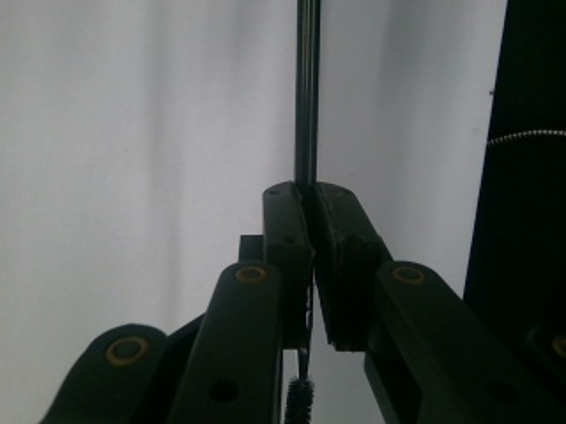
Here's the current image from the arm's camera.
**Question:** please estimate depth for point <229, 159>
(in cm)
**Answer:** 17.4

**Question:** please estimate depth for point <96, 212>
(in cm)
**Answer:** 16.8

**Question:** please estimate depth for point <552, 175>
(in cm)
**Answer:** 19.0

**Question:** please estimate depth for point <321, 248>
(in cm)
**Answer:** 9.0

**Question:** please estimate depth for point <96, 311>
(in cm)
**Answer:** 17.5

**Question:** please estimate depth for point <9, 347>
(in cm)
**Answer:** 17.1

